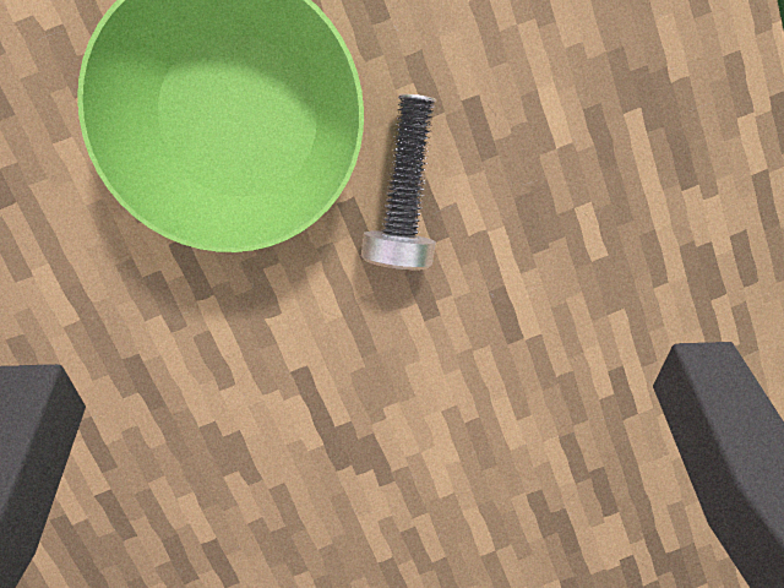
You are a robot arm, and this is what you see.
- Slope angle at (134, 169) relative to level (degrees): 65
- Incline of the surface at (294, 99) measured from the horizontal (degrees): 0
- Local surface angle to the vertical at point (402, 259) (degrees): 88
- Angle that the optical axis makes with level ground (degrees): 76
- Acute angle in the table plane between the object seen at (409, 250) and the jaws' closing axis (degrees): 82
